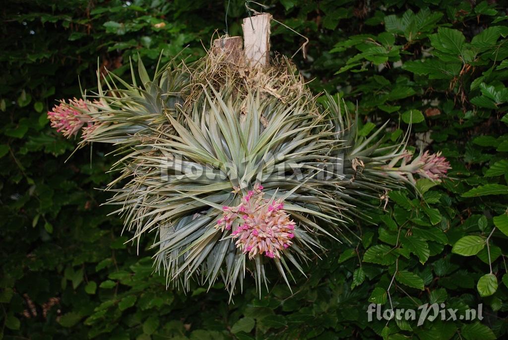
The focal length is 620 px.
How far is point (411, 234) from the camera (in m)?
1.31
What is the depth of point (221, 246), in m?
1.04
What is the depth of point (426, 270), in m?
1.38
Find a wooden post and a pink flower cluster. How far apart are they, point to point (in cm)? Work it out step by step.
Wooden post: pixel (256, 39), depth ≈ 115.3 cm
Pink flower cluster: pixel (258, 225), depth ≈ 89.9 cm
Gap in the image plane ≈ 32.4 cm
Depth gap = 115.3 − 89.9 = 25.4 cm
Total distance = √(gap in the image plane² + depth gap²) = √(32.4² + 25.4²) = 41.2 cm
